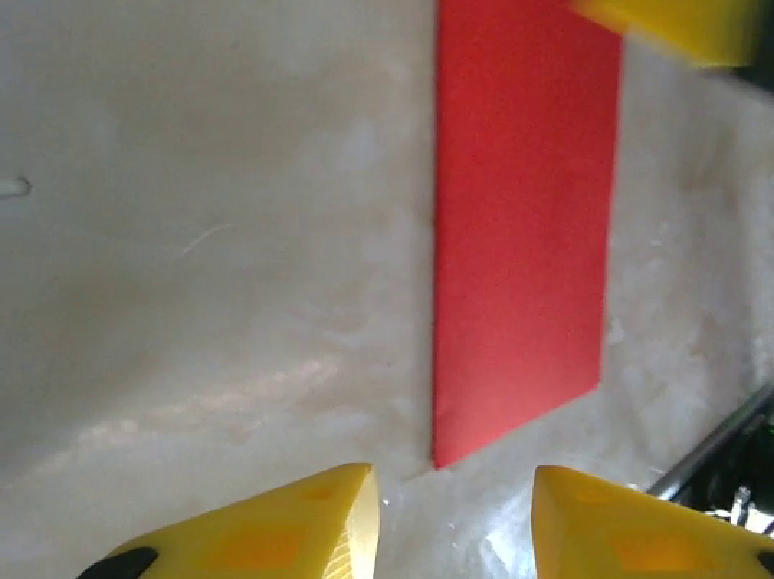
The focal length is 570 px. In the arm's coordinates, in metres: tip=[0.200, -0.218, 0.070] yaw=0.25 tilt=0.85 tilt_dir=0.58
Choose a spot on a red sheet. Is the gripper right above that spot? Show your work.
Red sheet: pixel (528, 72)
Spot straight below the gripper: (271, 395)
Gap right in the picture ~ 0.092 m
Gap up in the picture ~ 0.082 m
Picture right, in the arm's axes = (cos(yaw), sin(yaw)) = (cos(0.25), sin(0.25)) = (0.969, 0.247)
Picture up, in the arm's axes = (-sin(yaw), cos(yaw)) = (-0.247, 0.969)
Move = gap right * picture right + gap up * picture up = 0.092 * (0.969, 0.247) + 0.082 * (-0.247, 0.969) = (0.069, 0.102) m
Goal = tip + move = (0.200, -0.218) + (0.069, 0.102) = (0.269, -0.116) m
Length of the move = sqrt(0.069**2 + 0.102**2) = 0.123 m
Lined up (within 0.02 m)? 0.123 >= 0.02, so no
